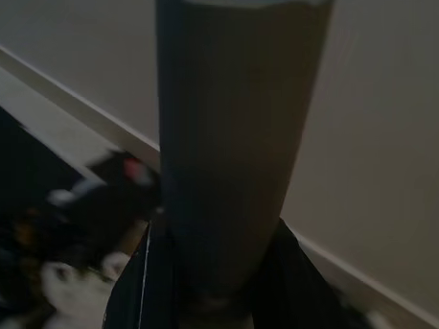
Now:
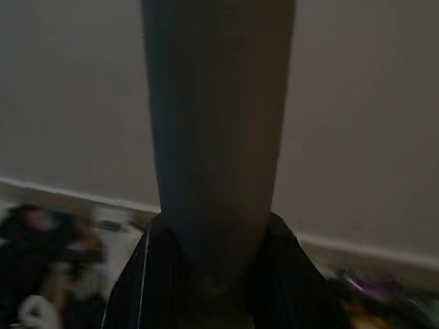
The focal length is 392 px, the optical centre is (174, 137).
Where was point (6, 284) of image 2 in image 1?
[96, 224]
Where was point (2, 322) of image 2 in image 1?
[84, 262]
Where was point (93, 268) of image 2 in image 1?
hidden
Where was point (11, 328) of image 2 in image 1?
[90, 271]
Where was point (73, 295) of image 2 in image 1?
hidden
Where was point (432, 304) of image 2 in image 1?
out of view
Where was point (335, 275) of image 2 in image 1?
out of view
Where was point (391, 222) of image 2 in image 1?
out of view
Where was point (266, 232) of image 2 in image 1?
on the gripper
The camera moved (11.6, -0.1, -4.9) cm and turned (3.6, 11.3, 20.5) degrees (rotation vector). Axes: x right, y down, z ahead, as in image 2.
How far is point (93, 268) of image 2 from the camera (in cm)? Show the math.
Match in image 1: hidden, so can't triangulate
Depth ~ 87.8 cm
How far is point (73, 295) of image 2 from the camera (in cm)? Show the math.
Match in image 1: hidden, so can't triangulate
Depth ~ 83.8 cm
